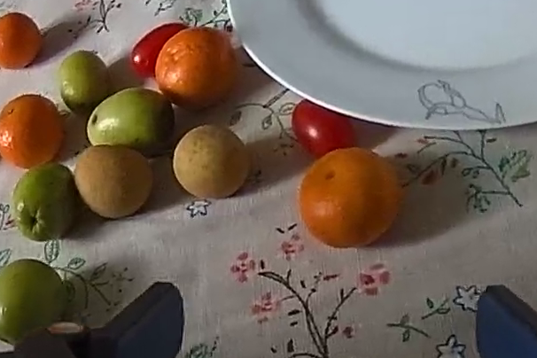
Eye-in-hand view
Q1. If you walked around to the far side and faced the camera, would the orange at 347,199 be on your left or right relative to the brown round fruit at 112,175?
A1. Left

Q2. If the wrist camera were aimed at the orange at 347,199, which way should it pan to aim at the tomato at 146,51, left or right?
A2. Left

